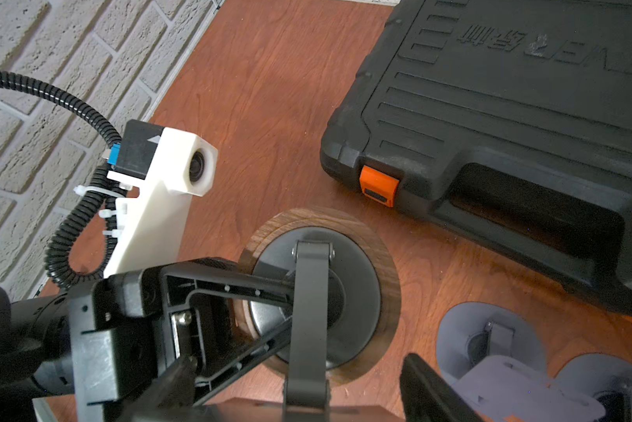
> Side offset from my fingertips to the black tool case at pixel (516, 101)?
17.8 cm to the right, approximately.
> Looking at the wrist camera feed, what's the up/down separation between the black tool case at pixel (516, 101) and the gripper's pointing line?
Estimate: 7.3 cm up.
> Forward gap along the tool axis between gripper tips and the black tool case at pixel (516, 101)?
17.4 cm along the approach axis.
